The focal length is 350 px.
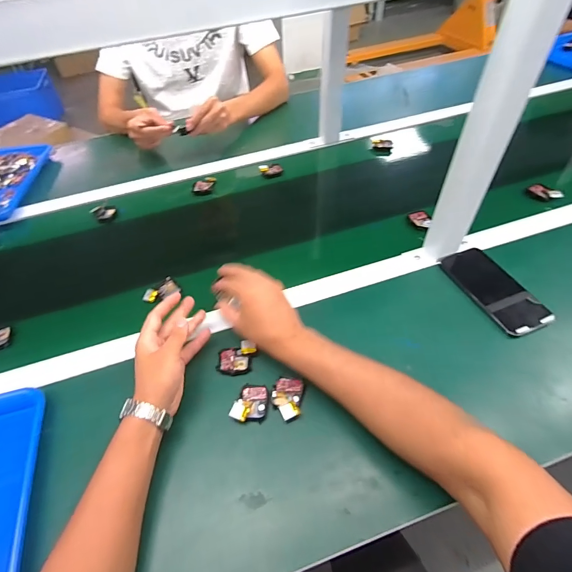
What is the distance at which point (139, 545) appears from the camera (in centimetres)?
34.5

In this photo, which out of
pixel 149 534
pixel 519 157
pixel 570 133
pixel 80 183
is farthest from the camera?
pixel 519 157

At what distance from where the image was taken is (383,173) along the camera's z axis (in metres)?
0.910

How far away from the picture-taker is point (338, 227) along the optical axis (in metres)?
1.065

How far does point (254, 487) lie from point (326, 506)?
79mm

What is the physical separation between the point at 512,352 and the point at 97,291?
1081mm

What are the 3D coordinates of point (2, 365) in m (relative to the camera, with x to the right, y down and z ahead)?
(-0.424, 0.119, 0.507)

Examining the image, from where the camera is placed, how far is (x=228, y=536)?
1.187 feet

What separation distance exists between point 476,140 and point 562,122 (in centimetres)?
116.1

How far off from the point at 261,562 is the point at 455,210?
1.641 ft

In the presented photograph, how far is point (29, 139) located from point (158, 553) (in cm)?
229.6

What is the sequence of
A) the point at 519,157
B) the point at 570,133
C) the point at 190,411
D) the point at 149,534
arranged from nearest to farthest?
the point at 149,534 → the point at 190,411 → the point at 570,133 → the point at 519,157

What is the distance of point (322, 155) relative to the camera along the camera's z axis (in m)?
0.892

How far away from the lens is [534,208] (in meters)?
0.693

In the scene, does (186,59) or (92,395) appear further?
(186,59)

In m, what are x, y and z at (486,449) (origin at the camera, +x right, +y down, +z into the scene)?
(0.172, 0.141, 0.318)

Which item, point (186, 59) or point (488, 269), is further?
point (186, 59)

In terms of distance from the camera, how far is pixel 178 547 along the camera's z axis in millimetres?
350

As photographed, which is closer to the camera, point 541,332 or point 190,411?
point 190,411

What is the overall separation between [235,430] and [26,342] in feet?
1.202

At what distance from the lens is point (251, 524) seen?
0.370m

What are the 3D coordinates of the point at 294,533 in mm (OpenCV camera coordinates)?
(7, 254, 367)

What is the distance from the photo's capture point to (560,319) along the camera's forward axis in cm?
51.3
